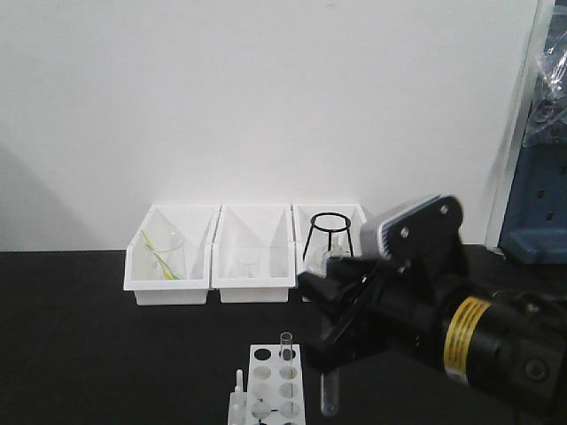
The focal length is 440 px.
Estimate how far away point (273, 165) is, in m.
0.957
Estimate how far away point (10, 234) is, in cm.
99.6
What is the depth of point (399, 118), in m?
0.919
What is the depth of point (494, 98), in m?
0.909
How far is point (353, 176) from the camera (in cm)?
96.7
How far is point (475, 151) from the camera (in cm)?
95.9
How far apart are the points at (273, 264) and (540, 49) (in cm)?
68.5
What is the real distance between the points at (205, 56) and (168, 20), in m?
0.091
